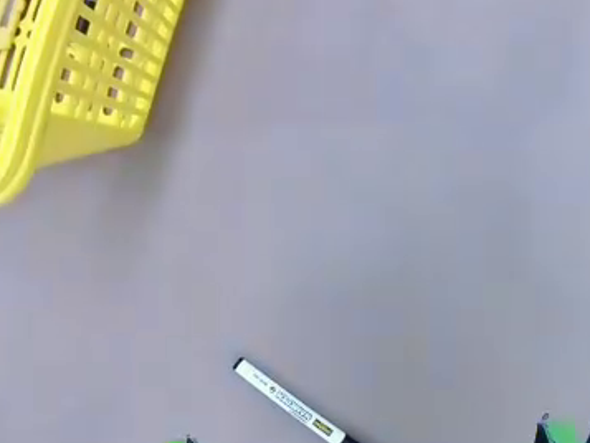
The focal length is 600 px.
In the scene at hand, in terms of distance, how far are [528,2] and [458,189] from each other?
0.439ft

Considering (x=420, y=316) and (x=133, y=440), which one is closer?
(x=420, y=316)

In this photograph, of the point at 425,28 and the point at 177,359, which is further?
the point at 177,359

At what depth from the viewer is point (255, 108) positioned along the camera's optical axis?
0.384m

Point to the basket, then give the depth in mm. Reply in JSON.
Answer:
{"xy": [5, 9], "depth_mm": 397}

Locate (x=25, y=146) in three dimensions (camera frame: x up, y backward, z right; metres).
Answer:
(0.029, -0.209, -0.101)

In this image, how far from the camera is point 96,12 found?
24.9 cm

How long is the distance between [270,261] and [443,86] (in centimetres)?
15.8

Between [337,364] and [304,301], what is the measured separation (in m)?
0.047

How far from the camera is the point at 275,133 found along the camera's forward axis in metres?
0.383

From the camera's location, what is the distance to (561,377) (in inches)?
14.18

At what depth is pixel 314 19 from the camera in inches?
14.77

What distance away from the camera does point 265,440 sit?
0.393 meters

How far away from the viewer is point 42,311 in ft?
1.361

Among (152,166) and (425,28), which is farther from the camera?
(152,166)

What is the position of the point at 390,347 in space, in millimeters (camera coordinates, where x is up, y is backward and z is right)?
(-82, -377, 62)

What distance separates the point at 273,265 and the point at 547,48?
0.229 m

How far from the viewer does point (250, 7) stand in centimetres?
38.1
